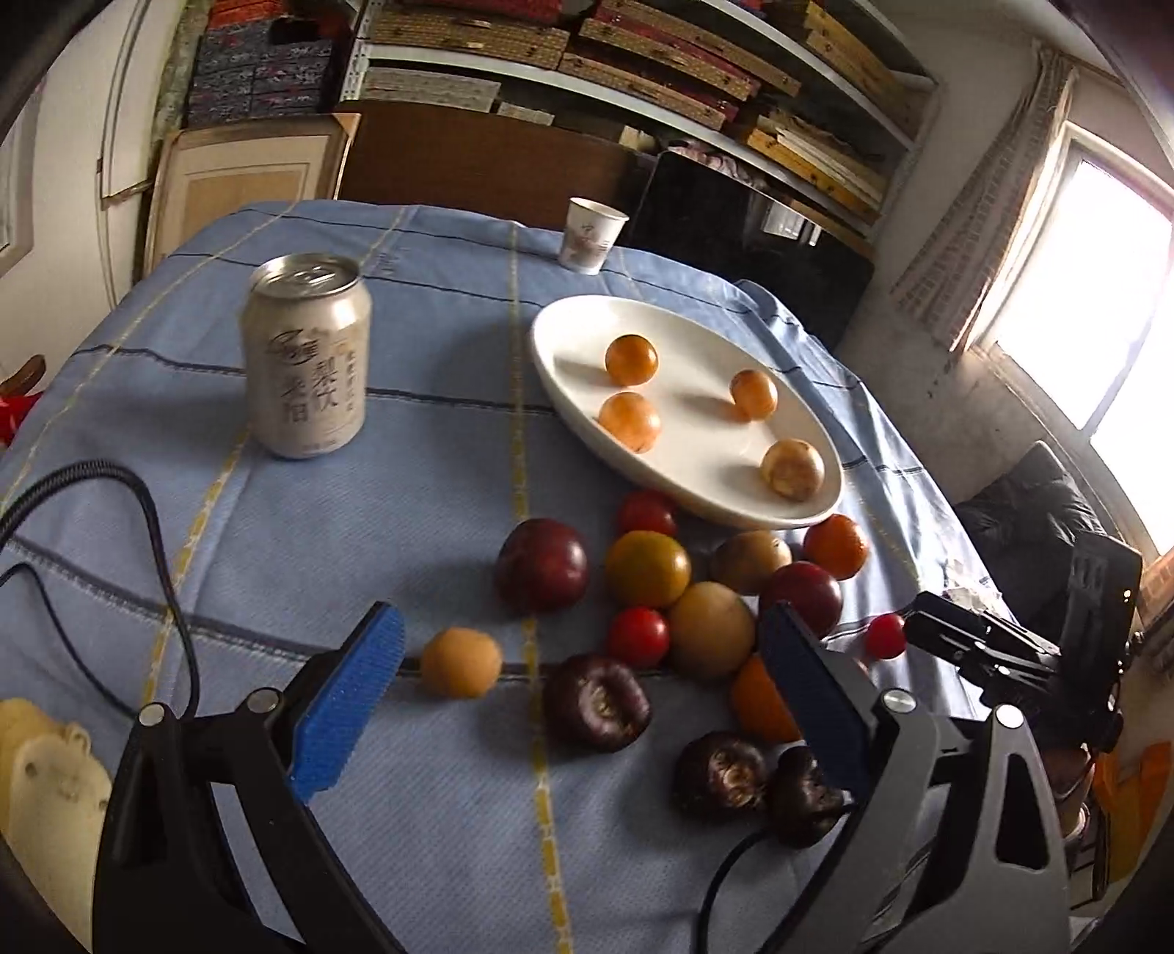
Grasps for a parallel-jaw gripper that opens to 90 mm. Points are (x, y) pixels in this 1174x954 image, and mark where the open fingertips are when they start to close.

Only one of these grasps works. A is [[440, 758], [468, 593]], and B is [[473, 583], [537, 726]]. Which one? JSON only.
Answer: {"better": "A", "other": "slips"}

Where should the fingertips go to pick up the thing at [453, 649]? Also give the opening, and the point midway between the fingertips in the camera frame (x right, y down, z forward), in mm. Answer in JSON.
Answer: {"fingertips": [[395, 649], [523, 690]], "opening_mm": 51, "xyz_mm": [-46, 70, 154]}

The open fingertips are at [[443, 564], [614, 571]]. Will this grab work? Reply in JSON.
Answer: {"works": false, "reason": "blocked"}

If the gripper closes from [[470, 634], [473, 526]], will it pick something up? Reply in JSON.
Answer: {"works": false, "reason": "slips"}

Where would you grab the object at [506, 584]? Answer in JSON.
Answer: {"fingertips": [[474, 551], [600, 613]]}

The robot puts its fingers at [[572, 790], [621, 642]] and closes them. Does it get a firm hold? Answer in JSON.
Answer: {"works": true}

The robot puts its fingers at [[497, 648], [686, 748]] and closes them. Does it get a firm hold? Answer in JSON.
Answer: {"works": false, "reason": "blocked"}

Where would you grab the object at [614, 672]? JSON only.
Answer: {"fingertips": [[542, 647], [641, 768]]}

